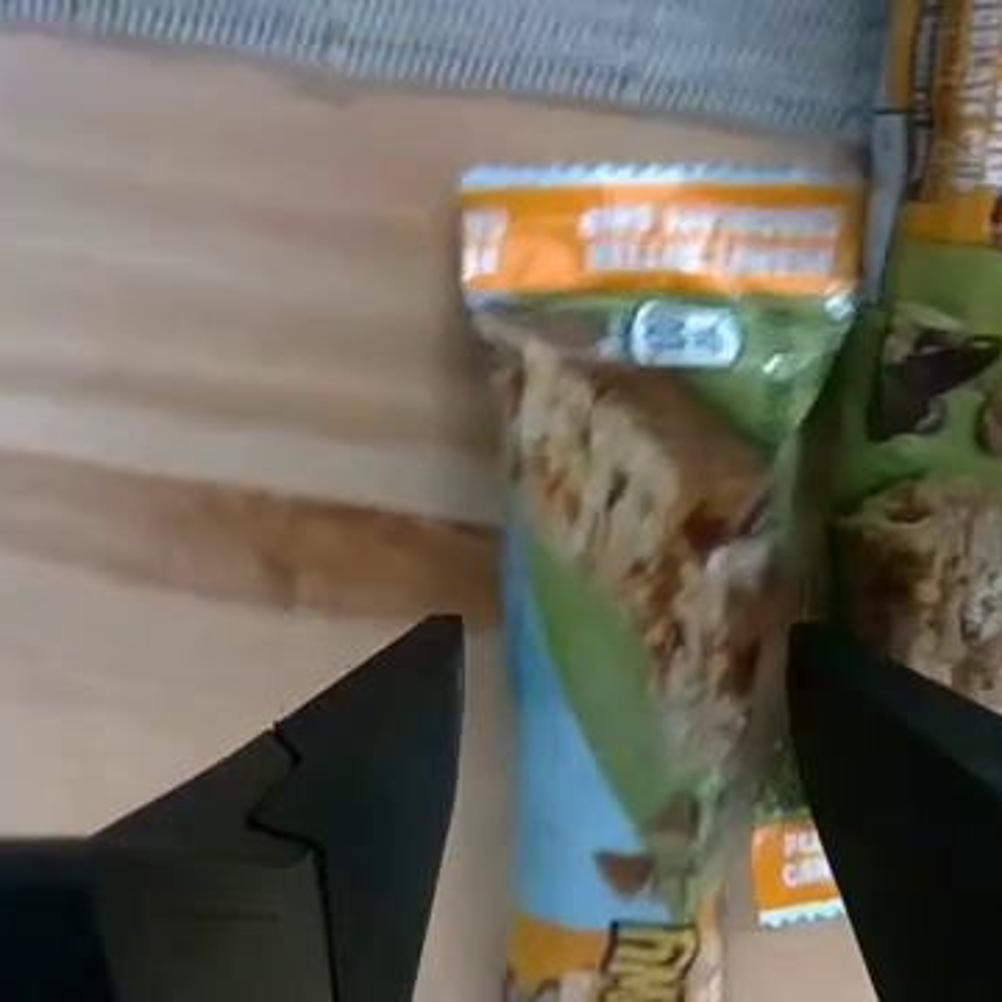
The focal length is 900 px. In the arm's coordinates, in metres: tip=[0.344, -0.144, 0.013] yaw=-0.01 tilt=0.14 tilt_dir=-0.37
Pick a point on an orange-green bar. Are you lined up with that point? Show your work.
Orange-green bar: pixel (638, 477)
Going straight down, the gripper lands at: (641, 665)
Offset right in the picture ≈ -0.002 m
Offset up in the picture ≈ 0.027 m
Picture right, in the arm's axes = (cos(yaw), sin(yaw)) = (cos(-0.01), sin(-0.01)) = (1.000, -0.010)
Picture up, in the arm's axes = (-sin(yaw), cos(yaw)) = (0.010, 1.000)
Move = offset right × picture right + offset up × picture up = -0.002 × (1.000, -0.010) + 0.027 × (0.010, 1.000) = (-0.002, 0.027) m
Goal = tip + move = (0.344, -0.144) + (-0.002, 0.027) = (0.342, -0.117) m
Distance to move = √((-0.002)² + 0.027²) = 0.027 m
Lined up (within 0.02 m)? 0.027 ≥ 0.02, so no
